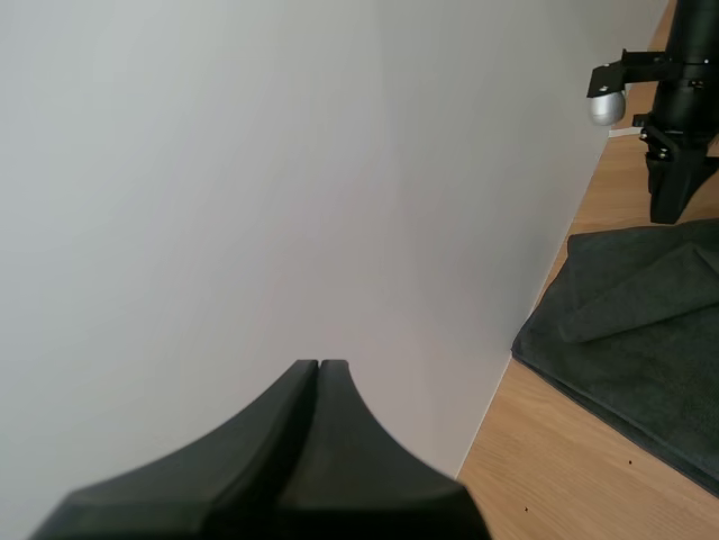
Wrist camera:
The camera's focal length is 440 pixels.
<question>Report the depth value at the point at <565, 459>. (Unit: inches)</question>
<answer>I'd say 18.9in.</answer>
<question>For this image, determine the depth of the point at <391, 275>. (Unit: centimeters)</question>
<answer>It's roughly 51.3cm from the lens.</answer>
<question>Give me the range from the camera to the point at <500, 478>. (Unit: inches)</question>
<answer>I'd say 21.2in.</answer>
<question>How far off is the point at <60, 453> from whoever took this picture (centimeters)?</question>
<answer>Roughly 38.9cm.</answer>
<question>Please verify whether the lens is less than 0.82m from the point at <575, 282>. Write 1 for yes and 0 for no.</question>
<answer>1</answer>
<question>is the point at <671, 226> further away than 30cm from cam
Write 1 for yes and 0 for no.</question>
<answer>1</answer>
